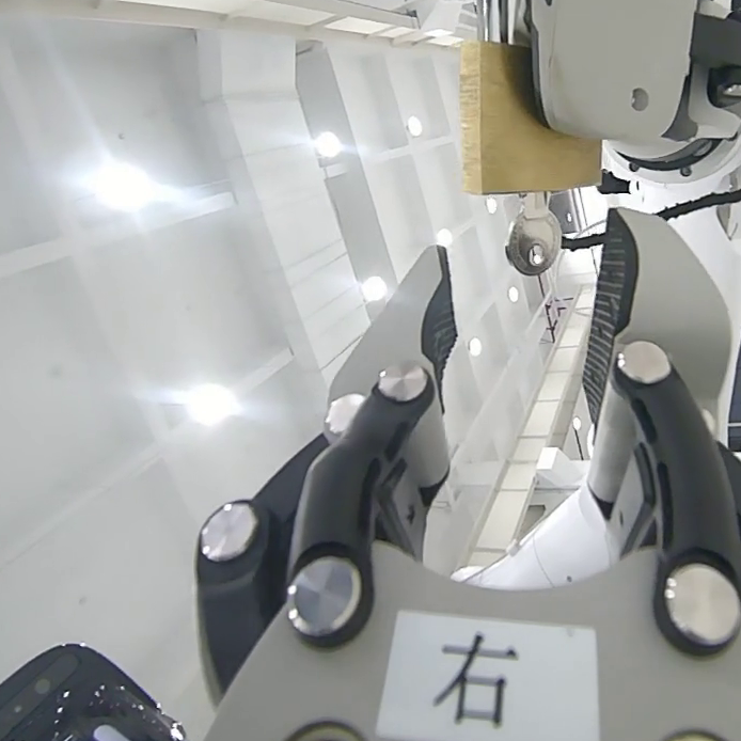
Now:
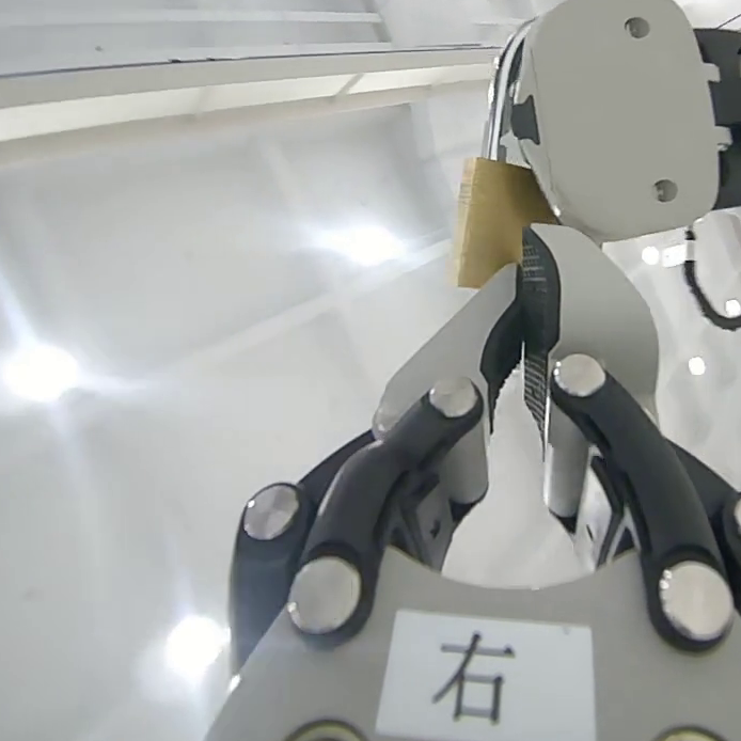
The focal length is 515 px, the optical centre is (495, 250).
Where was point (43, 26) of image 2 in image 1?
out of view
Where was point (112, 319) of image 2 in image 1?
out of view
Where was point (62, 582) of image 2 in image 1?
out of view
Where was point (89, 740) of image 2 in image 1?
out of view
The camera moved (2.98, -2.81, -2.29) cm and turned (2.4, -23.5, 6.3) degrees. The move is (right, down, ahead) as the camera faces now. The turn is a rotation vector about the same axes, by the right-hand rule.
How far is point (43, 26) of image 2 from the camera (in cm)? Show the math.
In image 1: out of view, so can't triangulate
Estimated depth ~ 229.6 cm
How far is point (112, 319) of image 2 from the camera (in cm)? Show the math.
In image 1: out of view, so can't triangulate
Estimated depth ~ 228.3 cm
